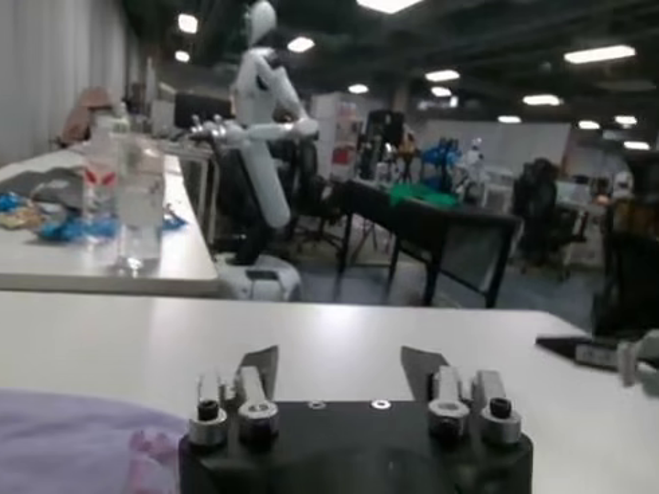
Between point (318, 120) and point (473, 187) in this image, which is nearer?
point (318, 120)

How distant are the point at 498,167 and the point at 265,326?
668.2 centimetres

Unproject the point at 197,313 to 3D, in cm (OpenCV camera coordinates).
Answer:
(-17.3, 8.7, 57.3)

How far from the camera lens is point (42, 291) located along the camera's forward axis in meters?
0.611

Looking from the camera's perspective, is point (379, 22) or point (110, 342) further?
point (379, 22)

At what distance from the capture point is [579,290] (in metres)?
4.310

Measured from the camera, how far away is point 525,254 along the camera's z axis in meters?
5.059

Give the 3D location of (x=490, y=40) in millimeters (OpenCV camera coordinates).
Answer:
(2202, -2821, 6161)

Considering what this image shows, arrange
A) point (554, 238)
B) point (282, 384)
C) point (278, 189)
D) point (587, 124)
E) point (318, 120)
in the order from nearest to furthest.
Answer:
point (282, 384), point (278, 189), point (554, 238), point (318, 120), point (587, 124)

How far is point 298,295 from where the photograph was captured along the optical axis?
99.20 inches

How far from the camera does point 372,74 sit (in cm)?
669.2

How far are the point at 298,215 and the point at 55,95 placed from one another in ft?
9.008

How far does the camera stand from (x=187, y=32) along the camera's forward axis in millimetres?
6266

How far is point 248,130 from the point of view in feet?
6.684

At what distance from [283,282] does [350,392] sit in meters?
1.934

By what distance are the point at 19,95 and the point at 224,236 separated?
1.969 m

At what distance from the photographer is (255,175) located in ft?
7.488

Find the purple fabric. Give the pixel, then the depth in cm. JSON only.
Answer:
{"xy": [31, 443], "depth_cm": 31.4}
